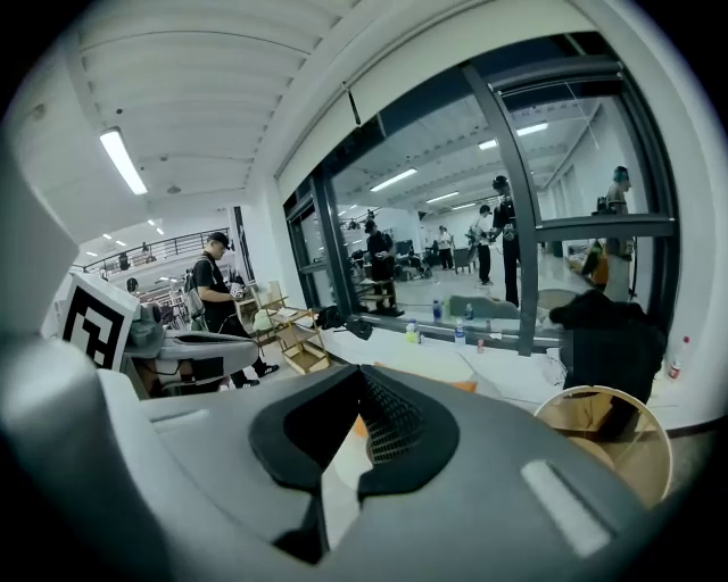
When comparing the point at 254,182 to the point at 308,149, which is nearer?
the point at 308,149

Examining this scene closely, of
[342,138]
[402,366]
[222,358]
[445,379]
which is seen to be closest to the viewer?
[222,358]

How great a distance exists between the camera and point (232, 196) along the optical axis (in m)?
2.53

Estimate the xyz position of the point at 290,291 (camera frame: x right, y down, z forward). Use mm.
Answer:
(-1069, 51, 2422)

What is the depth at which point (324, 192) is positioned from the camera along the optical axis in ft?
5.69

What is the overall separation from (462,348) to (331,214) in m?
1.74

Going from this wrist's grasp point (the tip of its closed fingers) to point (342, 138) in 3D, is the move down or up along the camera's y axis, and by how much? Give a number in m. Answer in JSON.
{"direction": "up", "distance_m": 1.274}

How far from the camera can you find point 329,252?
5.921ft

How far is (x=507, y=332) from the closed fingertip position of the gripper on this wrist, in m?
1.26

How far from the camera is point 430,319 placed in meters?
1.45

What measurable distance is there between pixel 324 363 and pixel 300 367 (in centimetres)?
24.5

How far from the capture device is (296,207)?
204.5 cm

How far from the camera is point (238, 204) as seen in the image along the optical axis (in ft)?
8.71

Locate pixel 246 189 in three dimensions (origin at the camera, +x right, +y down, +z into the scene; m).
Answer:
(-2.191, -1.854, 2.604)

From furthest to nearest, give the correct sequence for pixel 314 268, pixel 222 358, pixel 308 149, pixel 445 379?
pixel 314 268 > pixel 308 149 > pixel 445 379 > pixel 222 358

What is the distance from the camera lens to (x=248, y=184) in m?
2.47

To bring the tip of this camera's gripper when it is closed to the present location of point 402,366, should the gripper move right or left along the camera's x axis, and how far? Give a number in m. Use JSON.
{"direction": "right", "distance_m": 0.209}

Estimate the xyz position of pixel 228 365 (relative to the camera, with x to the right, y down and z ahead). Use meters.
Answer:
(-0.132, 0.076, 0.135)

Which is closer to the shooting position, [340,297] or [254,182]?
[340,297]

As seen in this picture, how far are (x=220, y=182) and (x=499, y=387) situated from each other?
13.301 ft

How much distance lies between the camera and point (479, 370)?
0.78 m

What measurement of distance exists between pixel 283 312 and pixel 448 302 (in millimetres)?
1652

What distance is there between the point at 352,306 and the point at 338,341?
504 mm

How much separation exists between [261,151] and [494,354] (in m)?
3.25

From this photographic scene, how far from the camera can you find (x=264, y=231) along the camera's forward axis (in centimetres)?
247.2

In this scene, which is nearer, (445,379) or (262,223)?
(445,379)

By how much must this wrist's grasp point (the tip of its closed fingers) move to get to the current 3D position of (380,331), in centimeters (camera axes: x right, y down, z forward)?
(16.2, 34.0, 142.4)
